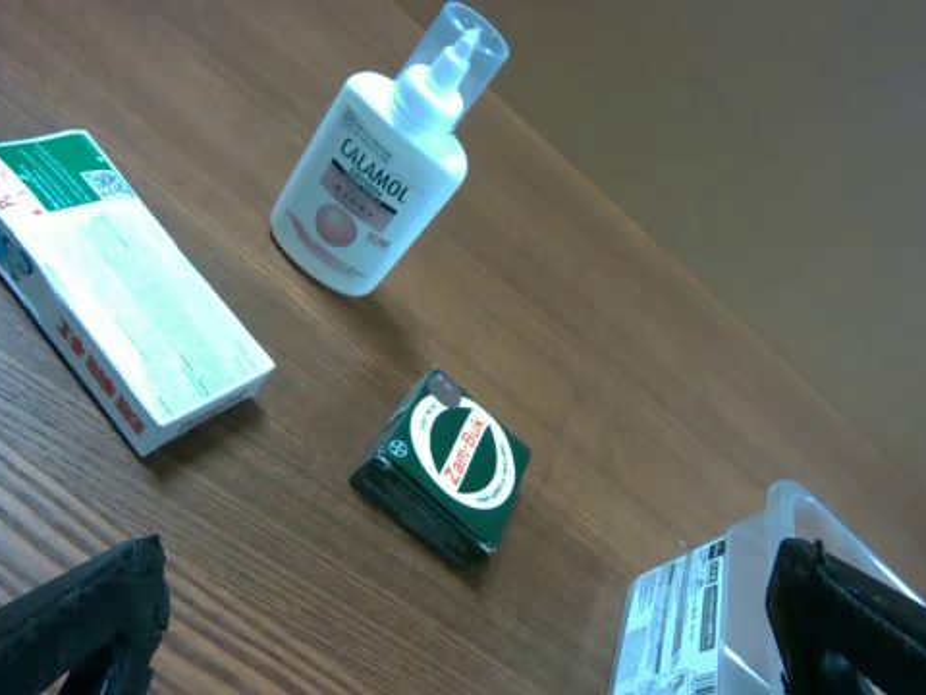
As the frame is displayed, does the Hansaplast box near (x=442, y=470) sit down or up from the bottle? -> Down
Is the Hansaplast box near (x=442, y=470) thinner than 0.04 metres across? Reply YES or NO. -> NO
